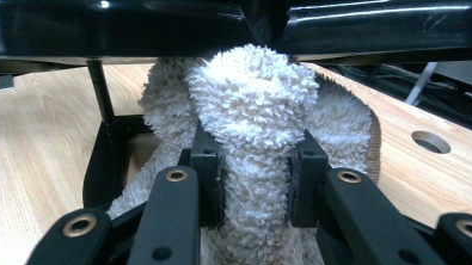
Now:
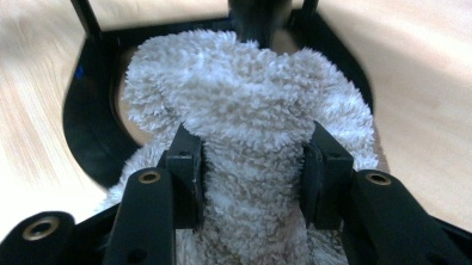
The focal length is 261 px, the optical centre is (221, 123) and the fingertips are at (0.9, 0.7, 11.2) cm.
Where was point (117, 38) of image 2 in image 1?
[127, 128]
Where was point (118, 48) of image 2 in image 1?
[127, 135]
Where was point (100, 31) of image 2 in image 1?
[114, 116]
